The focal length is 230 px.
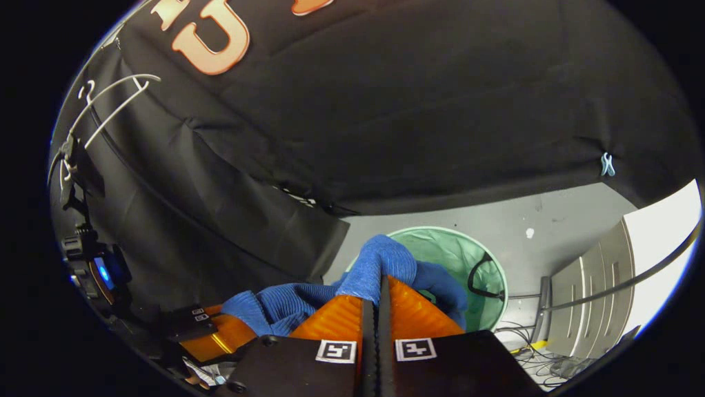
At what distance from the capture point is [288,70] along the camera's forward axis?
0.546 metres

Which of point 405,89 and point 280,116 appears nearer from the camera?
point 405,89

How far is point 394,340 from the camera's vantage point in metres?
0.076

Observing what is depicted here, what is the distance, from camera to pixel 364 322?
9.1cm

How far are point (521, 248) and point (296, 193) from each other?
3.775 feet

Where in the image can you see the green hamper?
[459, 257]

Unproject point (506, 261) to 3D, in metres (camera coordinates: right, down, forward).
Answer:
(0.719, 0.354, 0.824)

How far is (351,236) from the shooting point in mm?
1270

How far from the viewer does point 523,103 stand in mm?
501

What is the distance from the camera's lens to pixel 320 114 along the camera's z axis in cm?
68.8

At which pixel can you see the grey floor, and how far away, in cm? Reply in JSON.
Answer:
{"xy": [549, 222], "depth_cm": 76.5}

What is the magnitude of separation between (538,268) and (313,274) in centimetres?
125.7

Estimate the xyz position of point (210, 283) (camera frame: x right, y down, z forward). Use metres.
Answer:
(-0.769, 0.524, 0.926)

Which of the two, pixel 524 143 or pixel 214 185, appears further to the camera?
pixel 214 185

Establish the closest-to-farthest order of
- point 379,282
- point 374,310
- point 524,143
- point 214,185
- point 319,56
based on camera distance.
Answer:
point 374,310 < point 379,282 < point 319,56 < point 524,143 < point 214,185

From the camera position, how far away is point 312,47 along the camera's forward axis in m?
0.479

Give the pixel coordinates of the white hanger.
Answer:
[109, 101]

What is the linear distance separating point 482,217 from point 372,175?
0.656 metres

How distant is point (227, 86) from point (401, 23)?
1.956 feet

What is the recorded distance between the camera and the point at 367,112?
670 mm
